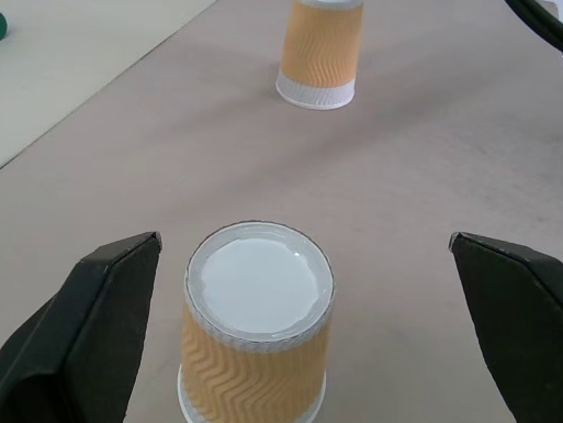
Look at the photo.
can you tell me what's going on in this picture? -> a gripper's two dark jaws are open on either side of an upside-down paper cup on a greyish surface, with another cup farther back.
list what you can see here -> two paper cups, black gripper jaws, a black cable, a greyish surface, a bit of something green
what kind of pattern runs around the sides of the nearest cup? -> it has a pattern of wavy lines.
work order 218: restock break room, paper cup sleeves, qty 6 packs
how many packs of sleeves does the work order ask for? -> it asks for 6 packs.
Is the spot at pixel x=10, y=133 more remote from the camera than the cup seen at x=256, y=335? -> yes
